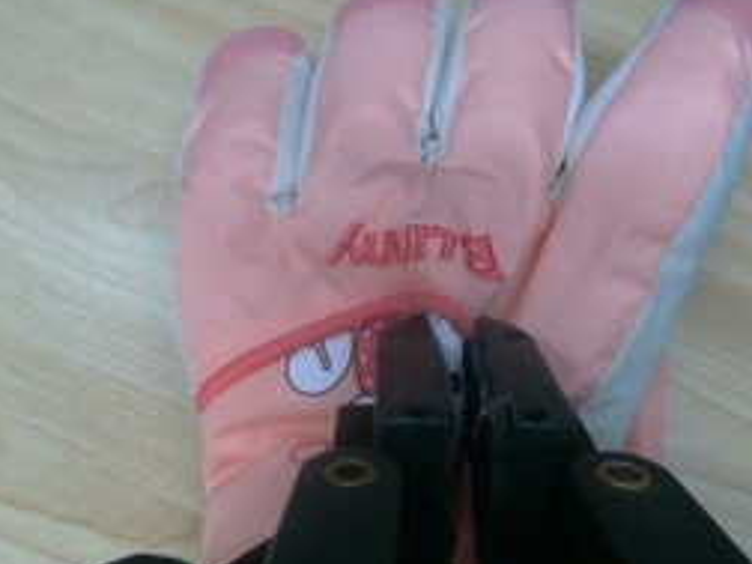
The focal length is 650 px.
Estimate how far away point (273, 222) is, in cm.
11.8
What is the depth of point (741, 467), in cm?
14.4
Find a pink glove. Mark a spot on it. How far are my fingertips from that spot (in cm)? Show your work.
Where the fingertips would meet: pixel (434, 392), depth ≈ 11.2 cm
Pink glove: pixel (383, 204), depth ≈ 13.0 cm
Ahead = object depth − fingertip depth = 13.0 − 11.2 = 1.8 cm
Right of the fingertips ≈ -0.9 cm
Down from the fingertips ≈ -3.6 cm
Straight-line distance = √(ahead² + right² + down²) = √(1.8² + (-0.9)² + (-3.6)²) = 4.1 cm
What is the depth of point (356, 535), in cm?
6.3
